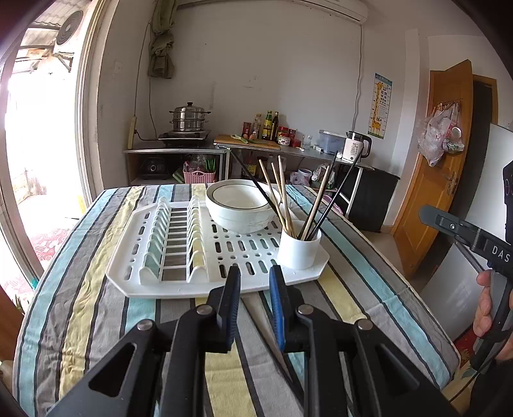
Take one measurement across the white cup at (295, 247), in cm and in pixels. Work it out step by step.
Physical span ≈ 6.5 cm
Endpoints: (279, 244), (317, 251)
Span in the image = sqrt((317 - 279)^2 + (251 - 244)^2) = 39 px
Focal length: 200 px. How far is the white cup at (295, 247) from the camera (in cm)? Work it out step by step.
Distance = focal length * physical span / span in the image = 200 * 6.5 / 39 = 33.3 cm
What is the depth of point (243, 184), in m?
0.449
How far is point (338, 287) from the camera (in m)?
0.312
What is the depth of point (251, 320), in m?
0.243
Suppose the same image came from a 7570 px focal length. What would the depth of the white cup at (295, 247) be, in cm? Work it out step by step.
Distance = focal length * physical span / span in the image = 7570 * 6.5 / 39 = 1261.7 cm
